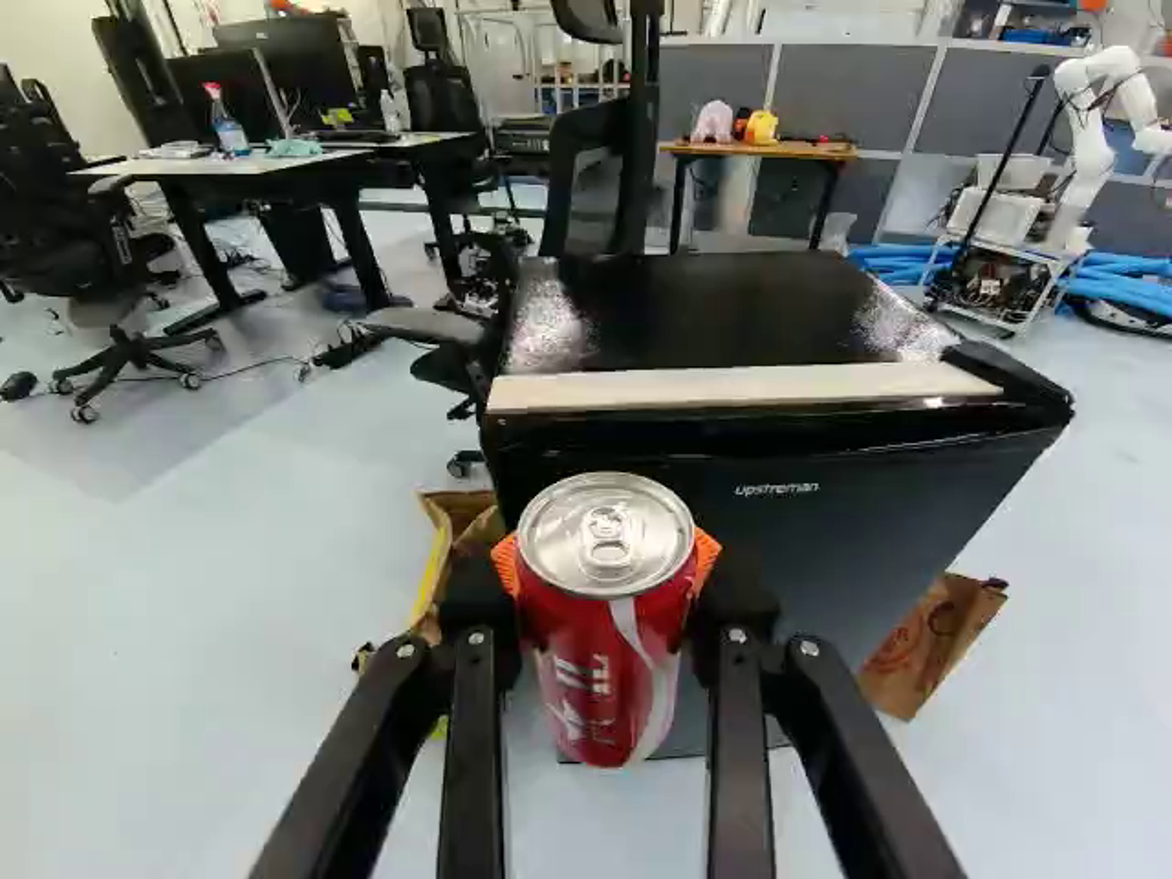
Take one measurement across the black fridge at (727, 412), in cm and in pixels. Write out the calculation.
True size ~ 51.4 cm
Edge pixels: (508, 320), (984, 521)
Size in the image = sqrt((984 - 508)**2 + (521 - 320)**2) = 517 px
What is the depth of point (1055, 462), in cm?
151.9
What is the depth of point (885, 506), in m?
0.398
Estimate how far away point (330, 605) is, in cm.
107.7
